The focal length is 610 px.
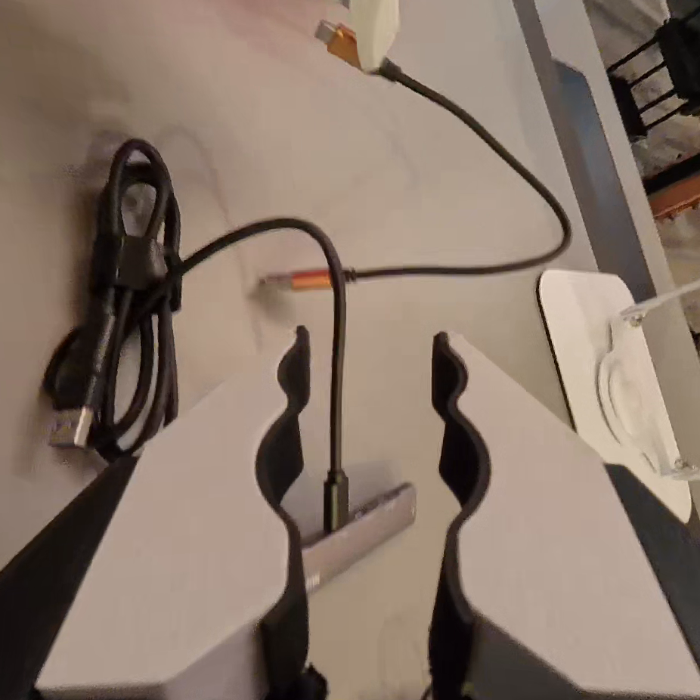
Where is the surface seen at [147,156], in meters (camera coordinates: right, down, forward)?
(-0.081, -0.076, 0.256)

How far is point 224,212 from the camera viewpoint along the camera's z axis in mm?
289

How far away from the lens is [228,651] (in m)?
0.064

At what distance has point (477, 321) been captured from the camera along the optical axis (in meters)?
0.397

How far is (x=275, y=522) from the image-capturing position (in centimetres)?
8.1

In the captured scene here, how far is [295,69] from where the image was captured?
0.354 metres

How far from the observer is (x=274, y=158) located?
0.322 metres

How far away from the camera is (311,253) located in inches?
12.52

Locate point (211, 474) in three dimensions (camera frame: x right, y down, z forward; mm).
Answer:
(-20, 19, 90)

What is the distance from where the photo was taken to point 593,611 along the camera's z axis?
0.068 metres

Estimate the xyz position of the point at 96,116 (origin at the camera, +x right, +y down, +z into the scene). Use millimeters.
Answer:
(-103, -93, 262)

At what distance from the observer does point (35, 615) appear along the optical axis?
0.225 feet
